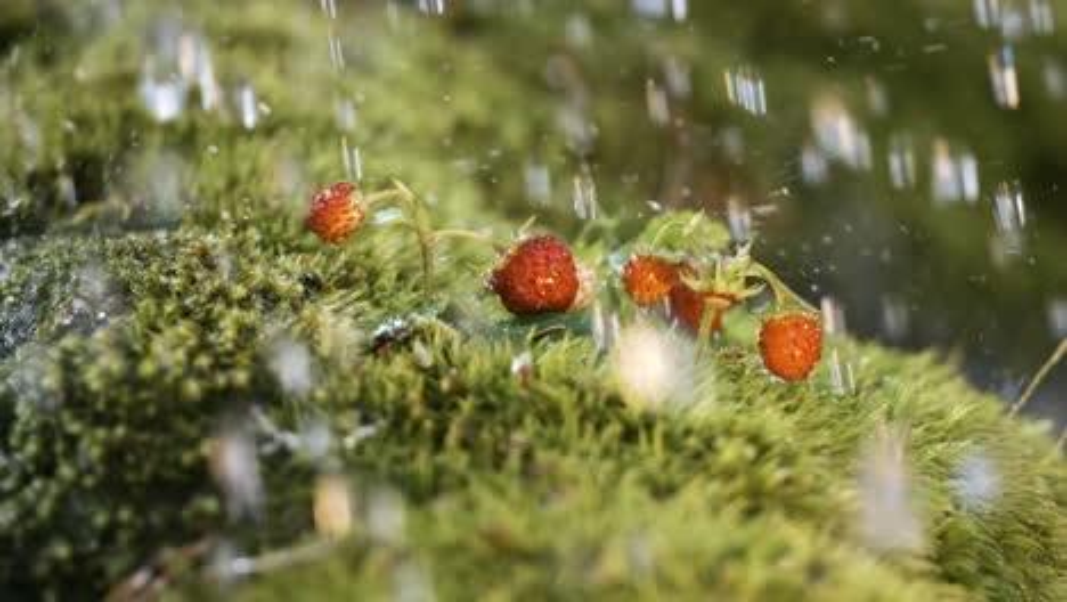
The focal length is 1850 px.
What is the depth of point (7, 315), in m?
0.291
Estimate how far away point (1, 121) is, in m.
0.369
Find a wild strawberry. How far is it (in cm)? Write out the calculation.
Location: (536, 277)
Opposite edges: (491, 288), (575, 267)
Apparent span = sqrt((575 - 491)**2 + (288 - 267)**2) = 87 px
Physical span ~ 1.3 cm
Distance from the camera = focal length * physical span / apparent span = 1850 * 1.3 / 87 = 27.6 cm
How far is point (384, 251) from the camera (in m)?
0.309
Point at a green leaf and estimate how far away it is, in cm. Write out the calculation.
Location: (685, 236)
Opposite edges: (637, 238), (728, 233)
Apparent span = sqrt((728 - 637)**2 + (238 - 233)**2) = 91 px
Physical span ~ 1.4 cm
Distance from the camera = focal length * physical span / apparent span = 1850 * 1.4 / 91 = 28.5 cm
